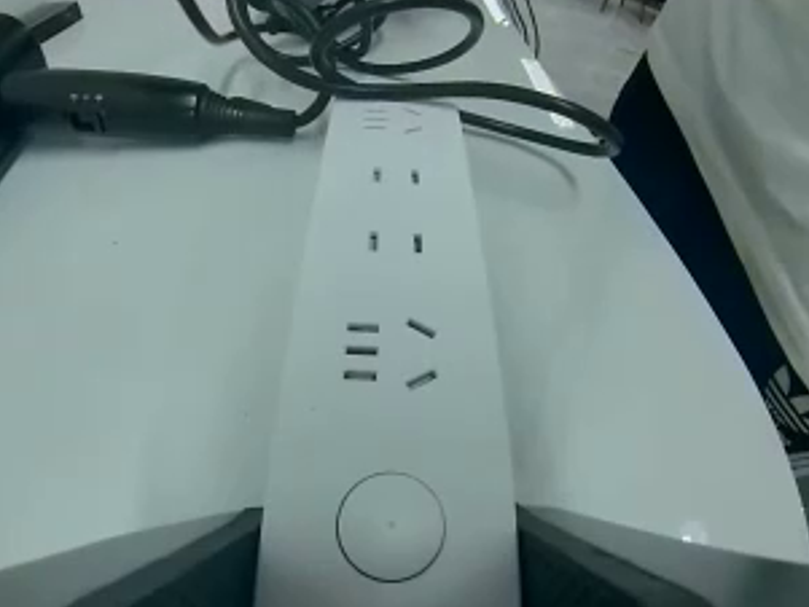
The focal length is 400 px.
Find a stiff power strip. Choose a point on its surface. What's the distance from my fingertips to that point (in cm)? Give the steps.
Where the fingertips would meet: pixel (407, 493), depth ≈ 11.0 cm
Stiff power strip: pixel (385, 331), depth ≈ 11.7 cm
Forward = object depth - fingertip depth = 11.7 - 11.0 = 0.7 cm
Right of the fingertips ≈ -0.6 cm
Down from the fingertips ≈ -4.6 cm
Straight-line distance = √(forward² + right² + down²) = √(0.7² + (-0.6)² + (-4.6)²) = 4.7 cm
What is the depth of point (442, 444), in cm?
10.3
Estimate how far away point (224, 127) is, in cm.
17.6
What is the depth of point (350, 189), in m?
0.136
